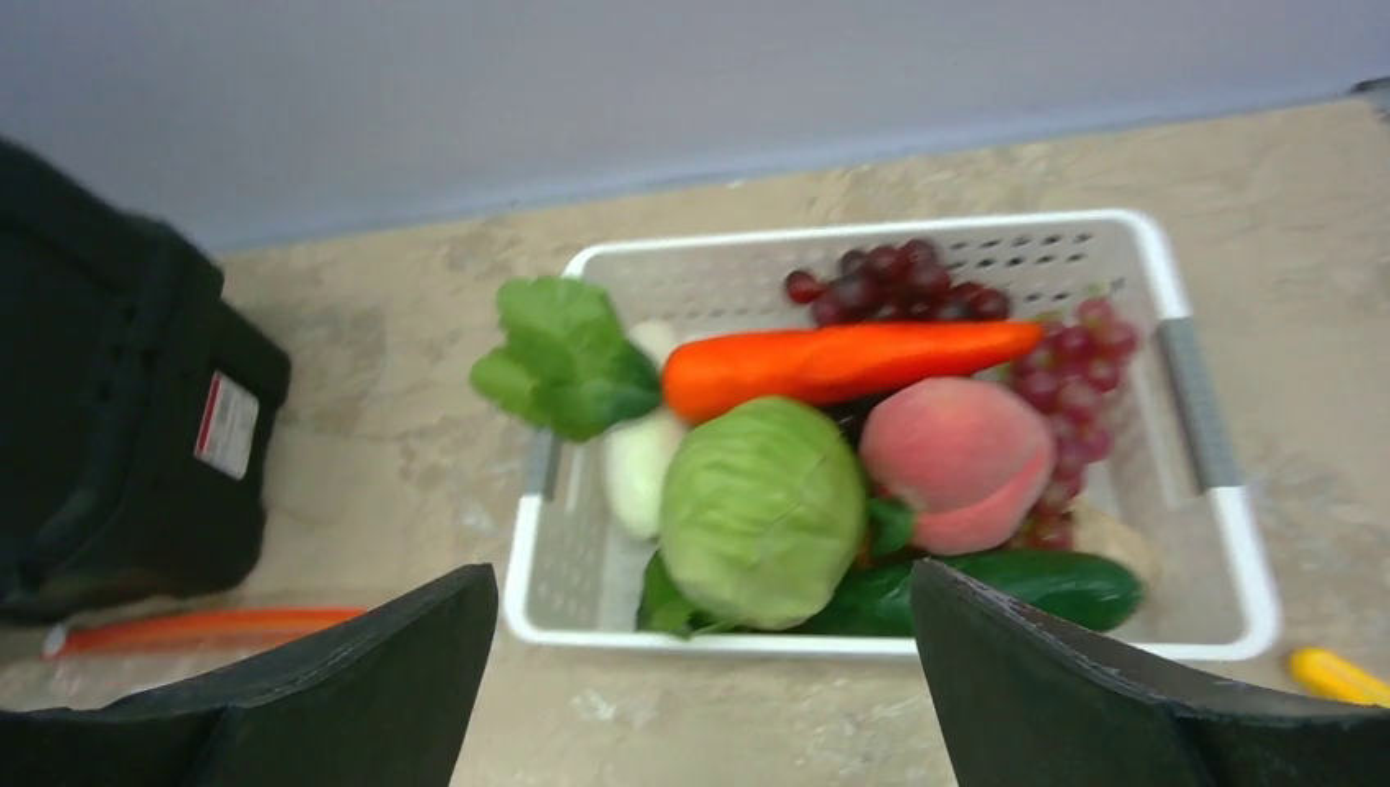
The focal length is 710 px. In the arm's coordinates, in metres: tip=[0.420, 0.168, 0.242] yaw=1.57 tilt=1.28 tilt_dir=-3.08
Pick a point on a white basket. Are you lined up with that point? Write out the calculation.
White basket: pixel (697, 282)
Going straight down, the gripper lands at: (794, 717)
Gap right in the picture ≈ -0.033 m
Gap up in the picture ≈ 0.217 m
Picture right, in the arm's axes = (cos(yaw), sin(yaw)) = (cos(1.57), sin(1.57)) = (0.001, 1.000)
Picture up, in the arm's axes = (-sin(yaw), cos(yaw)) = (-1.000, 0.001)
Move = gap right × picture right + gap up × picture up = -0.033 × (0.001, 1.000) + 0.217 × (-1.000, 0.001) = (-0.217, -0.033) m
Goal = tip + move = (0.420, 0.168) + (-0.217, -0.033) = (0.203, 0.135) m
Distance to move = √((-0.217)² + (-0.033)²) = 0.219 m
Lined up (within 0.02 m)? 0.219 ≥ 0.02, so no
